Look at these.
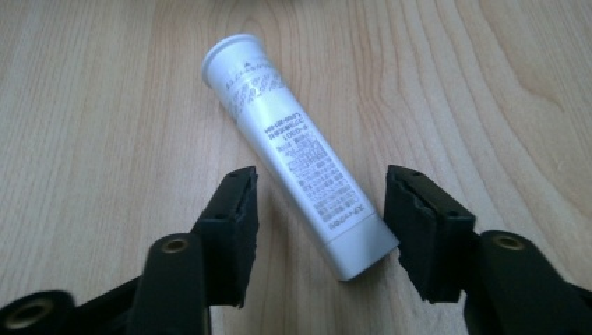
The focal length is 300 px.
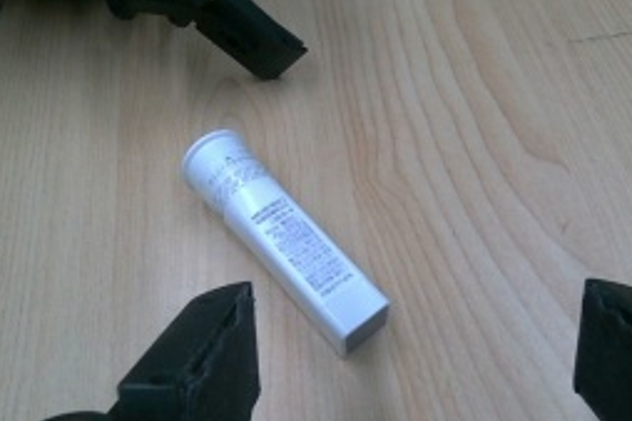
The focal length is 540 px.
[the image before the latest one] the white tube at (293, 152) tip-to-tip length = 88 mm
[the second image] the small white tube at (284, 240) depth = 173 mm
